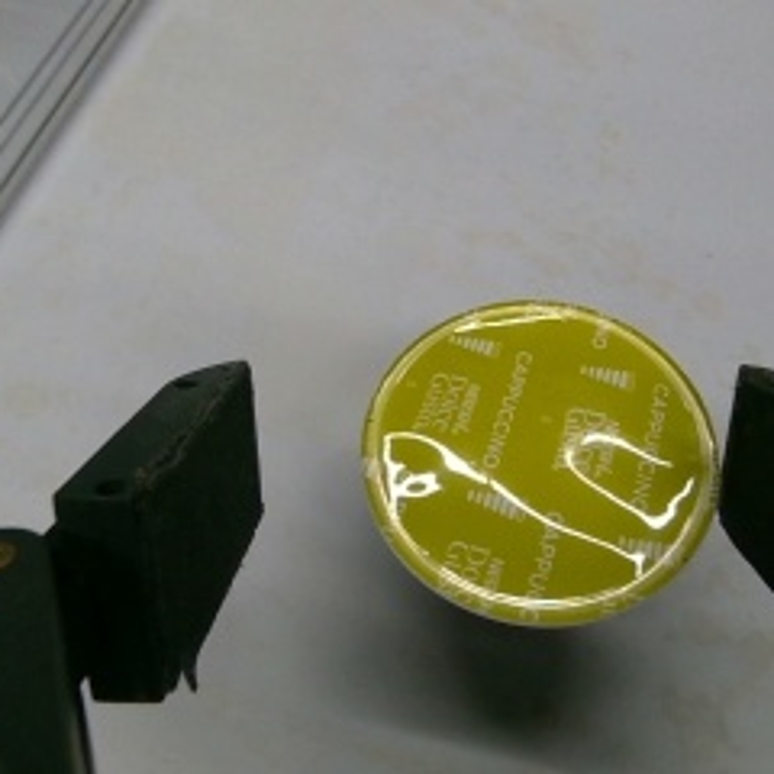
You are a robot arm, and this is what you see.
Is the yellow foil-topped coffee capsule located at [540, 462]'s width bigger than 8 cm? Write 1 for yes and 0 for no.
0
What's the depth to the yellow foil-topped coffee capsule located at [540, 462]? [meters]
0.101 m
